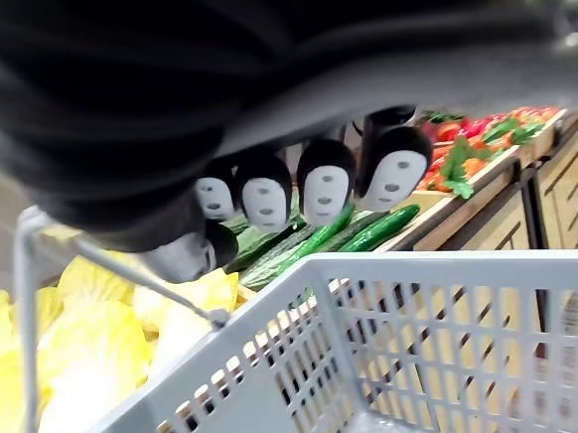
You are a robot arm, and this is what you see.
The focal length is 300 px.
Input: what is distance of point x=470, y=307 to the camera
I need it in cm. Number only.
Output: 21
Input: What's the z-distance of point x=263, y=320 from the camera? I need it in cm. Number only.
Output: 24
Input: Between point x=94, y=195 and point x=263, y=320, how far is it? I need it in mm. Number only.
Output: 198
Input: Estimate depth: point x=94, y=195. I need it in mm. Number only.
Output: 59
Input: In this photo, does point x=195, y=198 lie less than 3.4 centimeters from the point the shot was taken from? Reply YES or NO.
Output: NO
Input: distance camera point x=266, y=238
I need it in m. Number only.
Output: 0.55
